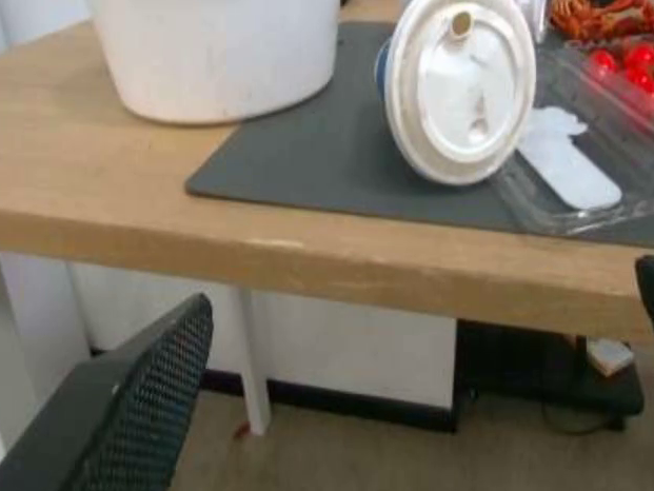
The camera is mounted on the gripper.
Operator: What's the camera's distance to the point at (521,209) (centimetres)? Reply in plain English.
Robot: Looking through the camera, the point at (521,209) is about 26.8cm away.
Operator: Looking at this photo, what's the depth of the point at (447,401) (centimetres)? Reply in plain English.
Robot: Measured from the camera, the point at (447,401) is 110.2cm away.
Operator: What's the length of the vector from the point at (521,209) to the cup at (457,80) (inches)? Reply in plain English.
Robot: The point at (521,209) and the cup at (457,80) sit about 2.5in from each other.
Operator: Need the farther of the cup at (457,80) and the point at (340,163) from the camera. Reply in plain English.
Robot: Between the cup at (457,80) and the point at (340,163), the object deeper in the scene is the point at (340,163).
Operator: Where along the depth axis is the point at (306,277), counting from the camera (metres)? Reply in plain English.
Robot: The point at (306,277) appears at a camera distance of 0.275m.
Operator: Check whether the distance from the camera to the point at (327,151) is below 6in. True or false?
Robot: False.
